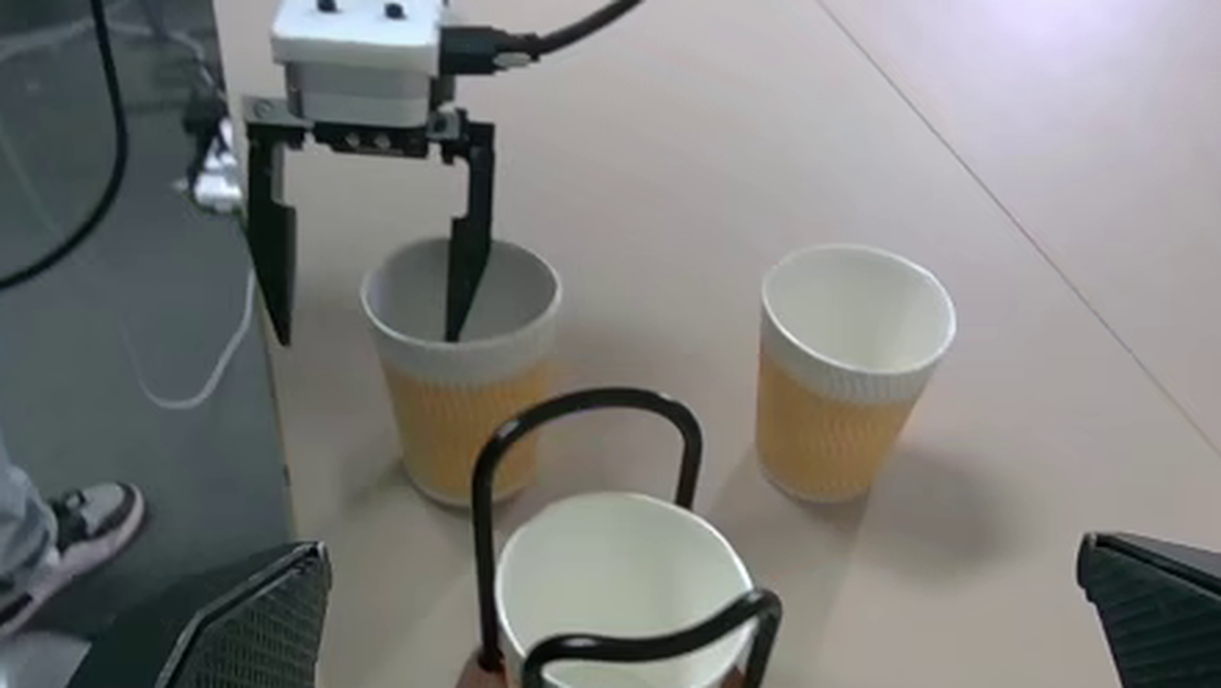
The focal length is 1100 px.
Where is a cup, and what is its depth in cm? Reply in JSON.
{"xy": [857, 319], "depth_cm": 44.0}
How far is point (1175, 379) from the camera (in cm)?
49.8
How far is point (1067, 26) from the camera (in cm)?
71.3
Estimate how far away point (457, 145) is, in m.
0.362
